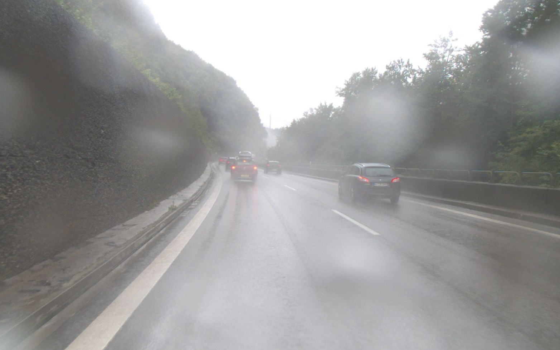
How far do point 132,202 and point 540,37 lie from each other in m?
31.9

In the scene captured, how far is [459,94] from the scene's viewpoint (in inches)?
2177

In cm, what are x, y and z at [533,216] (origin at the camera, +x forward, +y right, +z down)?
(1579, 689, 107)

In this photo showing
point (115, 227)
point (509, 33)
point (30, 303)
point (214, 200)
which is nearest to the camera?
point (30, 303)

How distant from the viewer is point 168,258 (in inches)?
356

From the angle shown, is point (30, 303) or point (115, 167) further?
point (115, 167)

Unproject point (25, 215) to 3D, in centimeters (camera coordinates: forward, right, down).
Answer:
(731, -322, 49)

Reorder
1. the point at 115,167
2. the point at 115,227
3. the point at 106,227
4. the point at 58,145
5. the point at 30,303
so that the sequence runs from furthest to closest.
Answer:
the point at 115,167
the point at 115,227
the point at 106,227
the point at 58,145
the point at 30,303

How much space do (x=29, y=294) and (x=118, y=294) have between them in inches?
38.7

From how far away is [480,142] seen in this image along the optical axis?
168ft

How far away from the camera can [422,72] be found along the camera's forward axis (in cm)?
6812

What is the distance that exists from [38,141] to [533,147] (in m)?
25.7

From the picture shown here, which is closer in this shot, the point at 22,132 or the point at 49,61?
the point at 22,132

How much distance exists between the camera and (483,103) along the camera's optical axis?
165ft

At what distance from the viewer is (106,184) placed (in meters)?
11.6

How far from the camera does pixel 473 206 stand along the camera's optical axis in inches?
765

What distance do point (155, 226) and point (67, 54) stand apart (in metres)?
3.75

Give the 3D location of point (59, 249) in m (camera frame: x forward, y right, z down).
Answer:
(8.09, -3.08, 0.99)

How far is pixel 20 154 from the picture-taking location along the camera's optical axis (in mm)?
7580

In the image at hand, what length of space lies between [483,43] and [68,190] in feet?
163

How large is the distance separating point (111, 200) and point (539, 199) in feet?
39.5

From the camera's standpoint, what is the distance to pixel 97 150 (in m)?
11.7

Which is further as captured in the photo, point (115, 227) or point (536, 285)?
point (115, 227)
